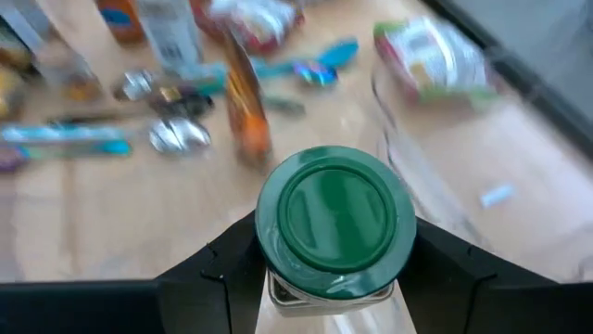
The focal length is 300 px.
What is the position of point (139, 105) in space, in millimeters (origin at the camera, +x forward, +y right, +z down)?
(328, -175, -69)

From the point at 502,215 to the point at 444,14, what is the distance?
0.301 meters

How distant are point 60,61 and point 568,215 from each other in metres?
0.508

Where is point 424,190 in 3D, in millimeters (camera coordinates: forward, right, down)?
(289, 123, 22)

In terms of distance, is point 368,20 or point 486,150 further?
point 368,20

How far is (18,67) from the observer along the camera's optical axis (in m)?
0.319

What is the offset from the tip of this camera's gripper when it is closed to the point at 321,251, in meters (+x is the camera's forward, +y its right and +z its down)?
(-0.029, -0.004, 0.004)

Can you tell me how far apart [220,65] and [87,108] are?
6.05 inches

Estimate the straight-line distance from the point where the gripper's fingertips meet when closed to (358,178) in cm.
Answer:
2.7

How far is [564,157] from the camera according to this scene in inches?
12.34

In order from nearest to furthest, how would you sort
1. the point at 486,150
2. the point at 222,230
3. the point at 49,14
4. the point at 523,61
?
the point at 222,230 < the point at 486,150 < the point at 523,61 < the point at 49,14

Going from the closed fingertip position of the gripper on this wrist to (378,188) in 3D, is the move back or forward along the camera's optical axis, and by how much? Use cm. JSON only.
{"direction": "back", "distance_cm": 2.3}

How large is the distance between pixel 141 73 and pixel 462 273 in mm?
377

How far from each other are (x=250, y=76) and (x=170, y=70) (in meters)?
0.192

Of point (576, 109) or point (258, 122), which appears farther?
point (576, 109)

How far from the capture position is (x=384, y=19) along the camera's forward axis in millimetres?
428

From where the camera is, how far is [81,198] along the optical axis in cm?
27.2

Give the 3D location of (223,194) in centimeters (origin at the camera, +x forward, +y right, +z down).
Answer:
(28.0, -7.0, 2.5)

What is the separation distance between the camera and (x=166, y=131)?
30.2 cm

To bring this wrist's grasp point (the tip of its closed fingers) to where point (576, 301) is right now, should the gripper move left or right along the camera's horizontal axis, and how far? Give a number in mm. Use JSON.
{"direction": "right", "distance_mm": 26}

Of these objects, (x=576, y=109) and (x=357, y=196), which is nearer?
(x=357, y=196)

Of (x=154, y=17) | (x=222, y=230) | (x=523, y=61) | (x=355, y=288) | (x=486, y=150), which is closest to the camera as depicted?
(x=355, y=288)

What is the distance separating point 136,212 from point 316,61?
25.9 centimetres

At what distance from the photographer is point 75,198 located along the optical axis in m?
0.272

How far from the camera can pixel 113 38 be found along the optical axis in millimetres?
388

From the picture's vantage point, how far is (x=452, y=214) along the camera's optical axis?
0.277 meters

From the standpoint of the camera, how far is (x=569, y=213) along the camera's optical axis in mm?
281
